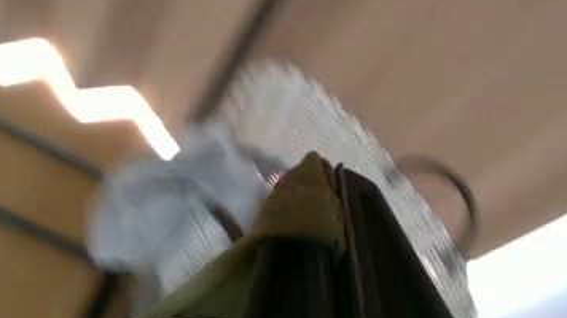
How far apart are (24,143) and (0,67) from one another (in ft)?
0.523

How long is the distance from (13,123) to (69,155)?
0.106 meters

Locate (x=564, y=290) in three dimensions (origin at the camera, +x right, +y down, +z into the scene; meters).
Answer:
(0.512, 0.239, 0.905)

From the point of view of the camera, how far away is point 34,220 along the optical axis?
0.843 meters

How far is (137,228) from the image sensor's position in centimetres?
53.2

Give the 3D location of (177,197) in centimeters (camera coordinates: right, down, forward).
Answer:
(-10.3, 3.8, 50.0)

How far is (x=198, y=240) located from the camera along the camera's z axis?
0.494 m

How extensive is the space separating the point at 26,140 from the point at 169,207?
52.4cm

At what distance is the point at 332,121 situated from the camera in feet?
2.371

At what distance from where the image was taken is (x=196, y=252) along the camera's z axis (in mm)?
498

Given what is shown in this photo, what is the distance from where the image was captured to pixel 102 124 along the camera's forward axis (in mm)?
984

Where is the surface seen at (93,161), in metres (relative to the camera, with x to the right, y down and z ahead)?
(-0.347, 0.005, 0.940)

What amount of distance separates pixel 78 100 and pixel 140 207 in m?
0.546

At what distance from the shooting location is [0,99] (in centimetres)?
91.6

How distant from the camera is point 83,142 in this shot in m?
0.952

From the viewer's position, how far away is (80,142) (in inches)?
37.34
